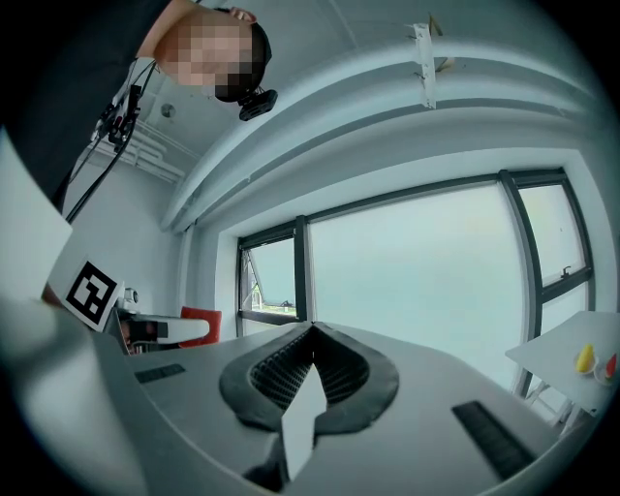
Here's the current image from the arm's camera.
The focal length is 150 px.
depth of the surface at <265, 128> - 70.3 cm
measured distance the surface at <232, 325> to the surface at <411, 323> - 163.5 cm
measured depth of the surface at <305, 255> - 114.4 cm
